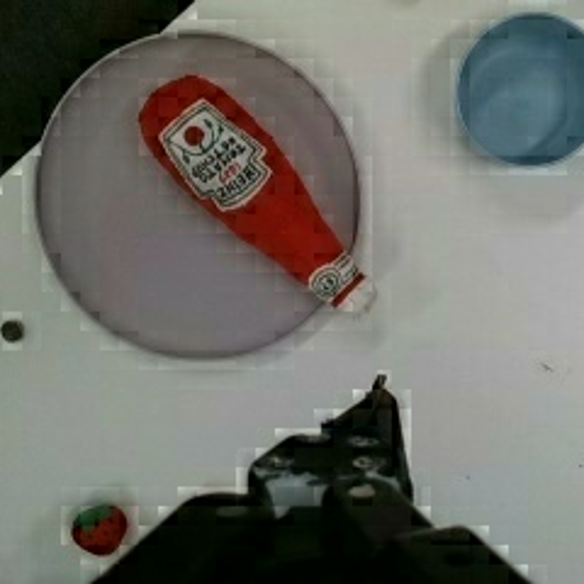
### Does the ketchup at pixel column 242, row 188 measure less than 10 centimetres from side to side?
yes

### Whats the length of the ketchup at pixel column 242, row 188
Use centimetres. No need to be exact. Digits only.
22

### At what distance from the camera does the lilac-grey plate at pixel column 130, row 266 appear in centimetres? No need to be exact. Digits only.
58

